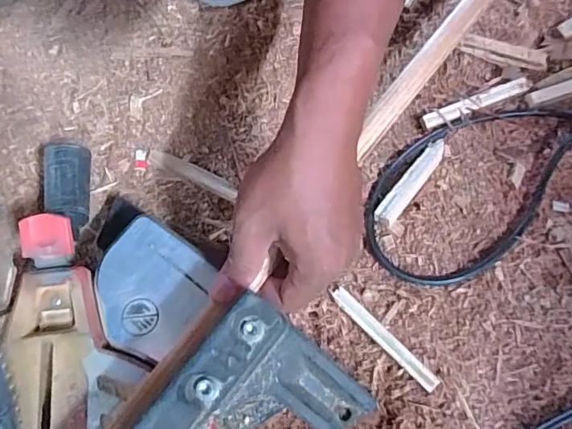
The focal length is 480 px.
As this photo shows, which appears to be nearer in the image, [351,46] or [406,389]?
[351,46]

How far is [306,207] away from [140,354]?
16.4 centimetres

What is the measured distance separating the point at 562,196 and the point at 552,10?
0.20 metres

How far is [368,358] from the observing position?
398 mm

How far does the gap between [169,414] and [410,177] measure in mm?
286

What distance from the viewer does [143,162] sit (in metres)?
0.46

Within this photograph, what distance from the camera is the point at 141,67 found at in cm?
48.1

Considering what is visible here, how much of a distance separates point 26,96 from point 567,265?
0.54m

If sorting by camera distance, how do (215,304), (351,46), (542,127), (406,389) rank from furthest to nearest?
(542,127)
(406,389)
(215,304)
(351,46)

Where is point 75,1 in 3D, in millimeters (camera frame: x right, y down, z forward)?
(-226, -228, 509)

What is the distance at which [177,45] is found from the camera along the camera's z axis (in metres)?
0.48

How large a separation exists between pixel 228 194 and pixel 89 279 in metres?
0.14

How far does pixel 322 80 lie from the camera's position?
28.9cm

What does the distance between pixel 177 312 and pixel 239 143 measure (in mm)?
180

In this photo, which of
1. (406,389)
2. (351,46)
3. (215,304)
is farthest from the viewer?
(406,389)

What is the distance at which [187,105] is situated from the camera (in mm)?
477

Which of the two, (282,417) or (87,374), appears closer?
(87,374)

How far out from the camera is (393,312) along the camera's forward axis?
0.40m

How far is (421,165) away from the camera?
1.459 feet

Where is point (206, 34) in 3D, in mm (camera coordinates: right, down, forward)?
(-82, -186, 491)

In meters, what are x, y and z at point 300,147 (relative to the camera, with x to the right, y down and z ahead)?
(0.009, -0.041, 0.290)

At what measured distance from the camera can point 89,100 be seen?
0.47 m
